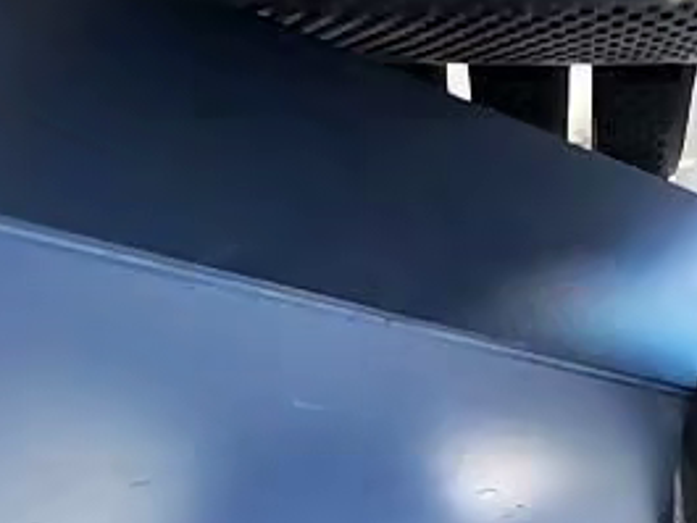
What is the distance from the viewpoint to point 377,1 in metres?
0.065

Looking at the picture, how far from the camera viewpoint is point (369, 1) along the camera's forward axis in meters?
0.064

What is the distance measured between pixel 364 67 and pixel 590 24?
0.036 metres

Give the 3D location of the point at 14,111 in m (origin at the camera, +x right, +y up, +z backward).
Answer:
(-0.031, 0.014, -0.088)

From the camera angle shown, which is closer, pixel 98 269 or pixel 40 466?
pixel 98 269

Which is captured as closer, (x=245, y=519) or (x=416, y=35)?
(x=416, y=35)

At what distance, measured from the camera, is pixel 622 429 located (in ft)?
0.269

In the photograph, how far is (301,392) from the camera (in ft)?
0.291

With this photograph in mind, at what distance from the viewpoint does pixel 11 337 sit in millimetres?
89

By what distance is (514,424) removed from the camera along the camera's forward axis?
0.085 m

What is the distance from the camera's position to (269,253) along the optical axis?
0.263 feet

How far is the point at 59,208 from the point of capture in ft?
0.261

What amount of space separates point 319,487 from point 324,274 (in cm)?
3.6

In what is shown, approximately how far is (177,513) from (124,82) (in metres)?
0.056

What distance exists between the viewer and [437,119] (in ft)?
0.326

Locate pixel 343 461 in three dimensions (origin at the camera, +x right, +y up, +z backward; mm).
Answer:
(0, -24, -98)

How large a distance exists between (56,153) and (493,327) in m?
0.045

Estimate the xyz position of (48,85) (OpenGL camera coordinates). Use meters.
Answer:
(-0.029, 0.018, -0.091)

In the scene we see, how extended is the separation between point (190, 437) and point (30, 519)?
3.3 centimetres

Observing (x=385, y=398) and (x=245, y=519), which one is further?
(x=245, y=519)

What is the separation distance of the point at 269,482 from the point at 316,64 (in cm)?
5.2
